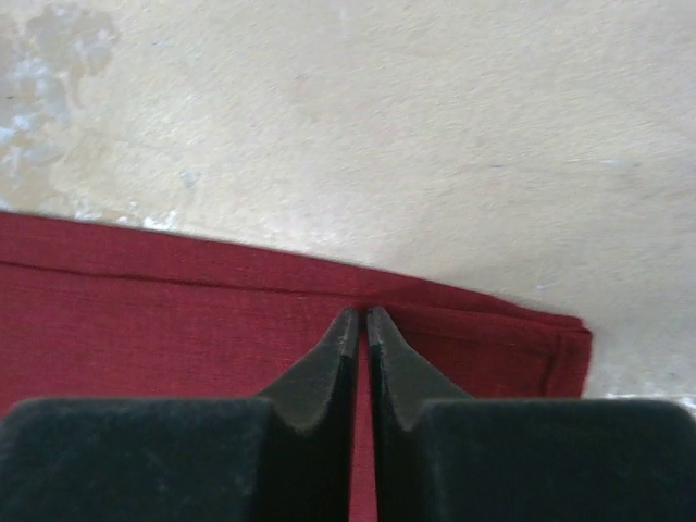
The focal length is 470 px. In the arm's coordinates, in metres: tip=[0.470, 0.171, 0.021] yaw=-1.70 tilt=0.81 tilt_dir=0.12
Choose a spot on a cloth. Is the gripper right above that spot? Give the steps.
Cloth: pixel (56, 309)
Spot straight below the gripper: (366, 313)
Offset right in the picture ≈ -0.126 m
Offset up in the picture ≈ -0.005 m
Picture right, in the arm's axes = (cos(yaw), sin(yaw)) = (cos(-1.70), sin(-1.70)) = (-0.129, -0.992)
Picture up, in the arm's axes = (-sin(yaw), cos(yaw)) = (0.992, -0.129)
Move = offset right * picture right + offset up * picture up = -0.126 * (-0.129, -0.992) + (-0.005) * (0.992, -0.129) = (0.011, 0.126) m
Target = tip + move = (0.470, 0.171) + (0.011, 0.126) = (0.481, 0.297) m
Length of the move = sqrt(0.011^2 + 0.126^2) = 0.126 m
Lined up (within 0.02 m)? 0.126 >= 0.02, so no
